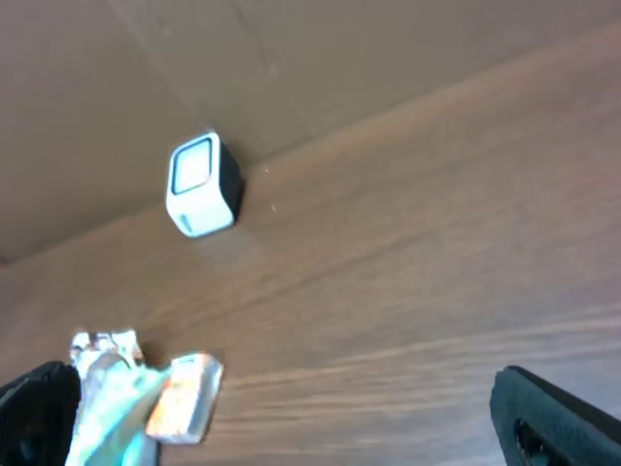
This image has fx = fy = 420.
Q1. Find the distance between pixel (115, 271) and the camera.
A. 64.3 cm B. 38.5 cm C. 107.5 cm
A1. A

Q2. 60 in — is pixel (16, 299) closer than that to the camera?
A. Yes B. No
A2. A

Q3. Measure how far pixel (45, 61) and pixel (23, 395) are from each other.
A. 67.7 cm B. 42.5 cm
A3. A

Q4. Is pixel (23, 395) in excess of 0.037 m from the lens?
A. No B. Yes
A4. B

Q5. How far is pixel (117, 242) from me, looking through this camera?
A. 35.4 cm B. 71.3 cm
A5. B

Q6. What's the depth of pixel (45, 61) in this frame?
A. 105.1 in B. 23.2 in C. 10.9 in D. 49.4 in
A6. B

